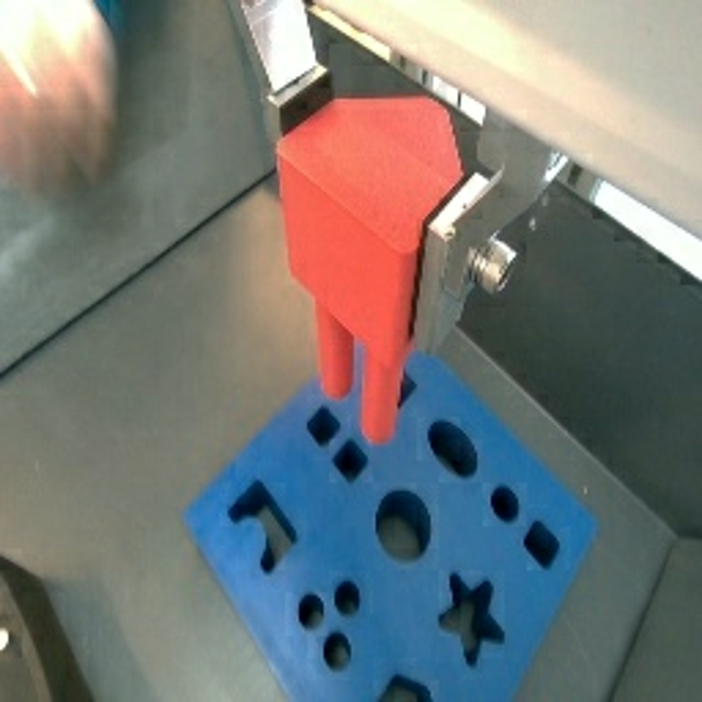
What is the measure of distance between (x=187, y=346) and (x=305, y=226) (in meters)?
0.354

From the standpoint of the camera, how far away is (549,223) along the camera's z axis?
355 mm

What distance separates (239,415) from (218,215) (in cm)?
22.4

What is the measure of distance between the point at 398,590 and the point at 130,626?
0.214 m

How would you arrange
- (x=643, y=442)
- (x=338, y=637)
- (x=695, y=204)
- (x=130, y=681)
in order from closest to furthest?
1. (x=695, y=204)
2. (x=338, y=637)
3. (x=130, y=681)
4. (x=643, y=442)

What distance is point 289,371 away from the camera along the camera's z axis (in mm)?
443

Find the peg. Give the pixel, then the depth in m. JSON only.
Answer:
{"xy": [344, 248], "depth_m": 0.127}

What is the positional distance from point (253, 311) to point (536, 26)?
1.408ft

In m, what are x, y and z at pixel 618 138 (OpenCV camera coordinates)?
(0.043, -0.025, 0.066)

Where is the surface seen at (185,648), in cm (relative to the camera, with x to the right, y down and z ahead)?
(-12.3, 17.4, 33.1)

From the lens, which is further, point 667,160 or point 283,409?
point 283,409

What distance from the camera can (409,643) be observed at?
0.291m

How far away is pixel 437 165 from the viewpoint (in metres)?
0.124

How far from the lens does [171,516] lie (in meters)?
0.375

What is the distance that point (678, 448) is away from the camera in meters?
0.348

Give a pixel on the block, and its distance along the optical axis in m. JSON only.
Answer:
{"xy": [415, 590], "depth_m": 0.306}

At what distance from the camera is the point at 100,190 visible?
46.1 cm

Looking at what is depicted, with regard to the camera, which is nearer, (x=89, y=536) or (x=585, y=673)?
(x=585, y=673)

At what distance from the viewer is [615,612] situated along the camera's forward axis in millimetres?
348
